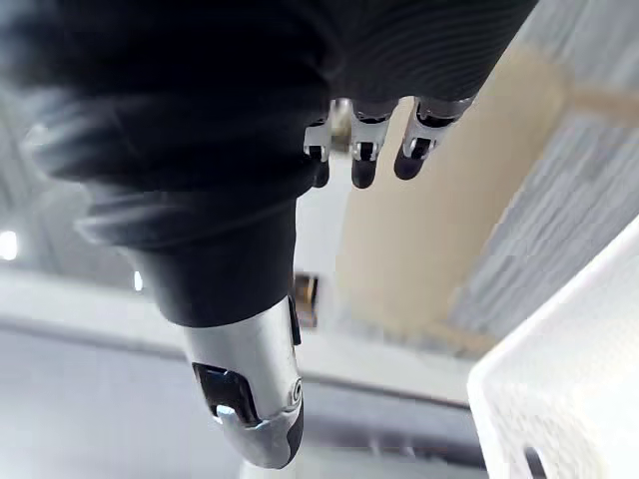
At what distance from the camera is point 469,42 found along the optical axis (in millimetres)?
66

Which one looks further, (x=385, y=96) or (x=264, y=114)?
(x=385, y=96)

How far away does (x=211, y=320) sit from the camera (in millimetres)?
64

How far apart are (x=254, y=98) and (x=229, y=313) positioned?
1.65 inches

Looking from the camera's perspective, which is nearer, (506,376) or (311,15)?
(311,15)

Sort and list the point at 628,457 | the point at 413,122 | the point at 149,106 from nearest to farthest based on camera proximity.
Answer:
the point at 149,106
the point at 413,122
the point at 628,457

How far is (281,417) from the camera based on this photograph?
8.7 centimetres

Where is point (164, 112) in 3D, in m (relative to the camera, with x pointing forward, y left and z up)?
(0.045, 0.022, 0.020)

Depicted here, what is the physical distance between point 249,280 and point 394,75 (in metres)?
0.060

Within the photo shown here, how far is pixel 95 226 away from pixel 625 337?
38.1cm

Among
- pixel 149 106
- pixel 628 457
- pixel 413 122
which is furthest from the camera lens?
pixel 628 457

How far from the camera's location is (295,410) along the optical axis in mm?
90

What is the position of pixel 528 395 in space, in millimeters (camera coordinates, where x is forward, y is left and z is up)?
(322, -230, -156)

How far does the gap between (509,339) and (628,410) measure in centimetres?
11.7

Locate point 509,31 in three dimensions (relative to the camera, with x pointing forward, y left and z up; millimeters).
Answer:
(66, -43, 48)

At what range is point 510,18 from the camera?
2.46 inches

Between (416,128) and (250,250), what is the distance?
4.32 inches

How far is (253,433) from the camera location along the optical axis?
88 millimetres

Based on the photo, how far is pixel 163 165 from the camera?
49 millimetres

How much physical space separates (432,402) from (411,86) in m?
0.553

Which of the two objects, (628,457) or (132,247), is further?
(628,457)

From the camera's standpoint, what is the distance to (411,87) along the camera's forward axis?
0.080 metres

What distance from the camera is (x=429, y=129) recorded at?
13.2cm
